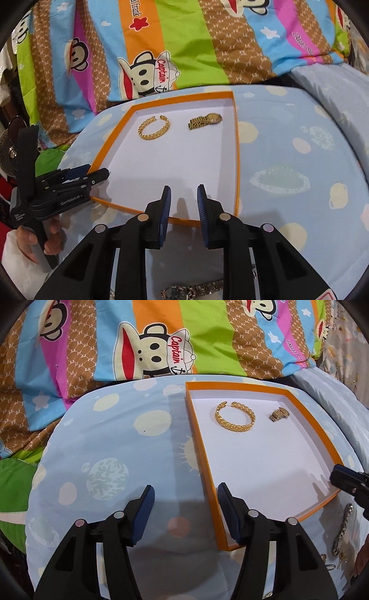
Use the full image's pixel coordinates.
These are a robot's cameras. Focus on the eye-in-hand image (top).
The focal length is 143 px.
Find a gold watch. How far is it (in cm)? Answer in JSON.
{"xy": [205, 121], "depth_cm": 21.6}
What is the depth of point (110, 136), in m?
0.228
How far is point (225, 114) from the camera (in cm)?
22.4
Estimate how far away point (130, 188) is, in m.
0.177
